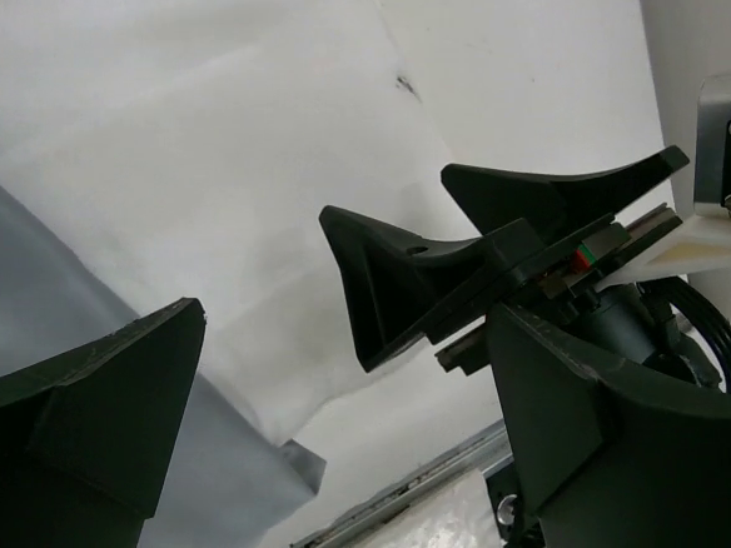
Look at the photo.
Question: Still short of the grey cloth seen at (30, 303) after the jaws advance 2 cm straight ahead? True or false?
Answer: true

Question: what sideways move puts the gripper in line with the grey cloth seen at (30, 303)? Roughly is fine.
Answer: left by 16 cm

